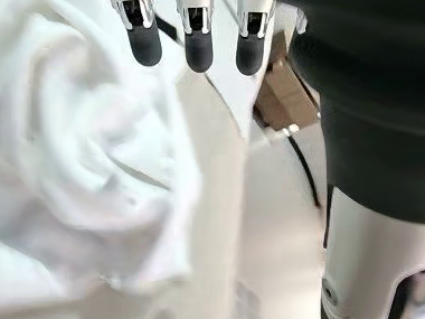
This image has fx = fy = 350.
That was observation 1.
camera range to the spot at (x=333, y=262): 4.3 inches.
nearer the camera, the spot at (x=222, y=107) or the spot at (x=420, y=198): The spot at (x=420, y=198).
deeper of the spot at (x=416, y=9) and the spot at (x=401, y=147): The spot at (x=401, y=147).
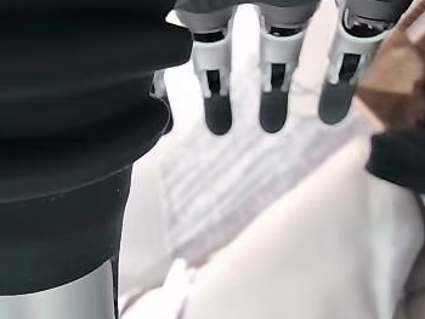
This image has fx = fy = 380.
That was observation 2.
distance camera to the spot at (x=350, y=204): 16.8 inches.
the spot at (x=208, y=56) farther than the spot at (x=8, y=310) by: 2.3 inches.
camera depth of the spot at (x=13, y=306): 2.6 inches.
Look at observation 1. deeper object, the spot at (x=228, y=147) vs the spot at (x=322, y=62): The spot at (x=228, y=147).
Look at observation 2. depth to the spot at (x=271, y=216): 18.4 inches.
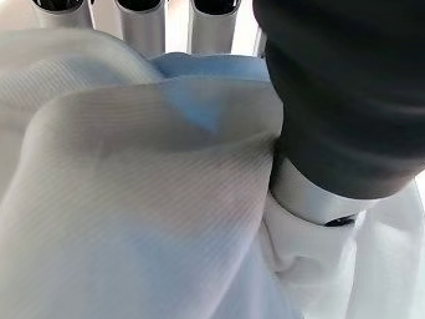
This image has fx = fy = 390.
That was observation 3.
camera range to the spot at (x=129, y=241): 3.4 inches.
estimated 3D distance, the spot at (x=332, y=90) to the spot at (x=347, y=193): 1.0 inches.
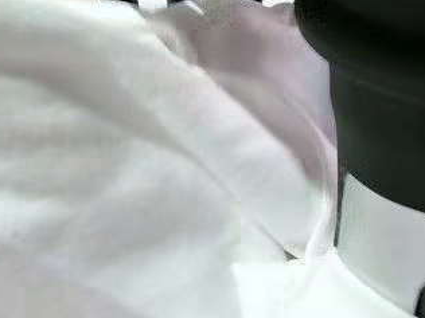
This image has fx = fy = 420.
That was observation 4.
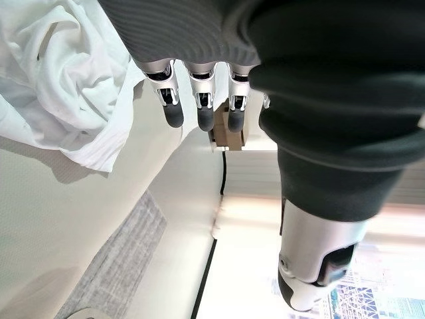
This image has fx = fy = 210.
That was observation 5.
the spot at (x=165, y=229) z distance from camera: 53.5 inches.
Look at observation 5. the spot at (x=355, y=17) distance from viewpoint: 1.8 inches.
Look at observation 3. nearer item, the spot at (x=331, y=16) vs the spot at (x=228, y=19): The spot at (x=331, y=16).
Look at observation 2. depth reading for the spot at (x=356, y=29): 5.5 inches.
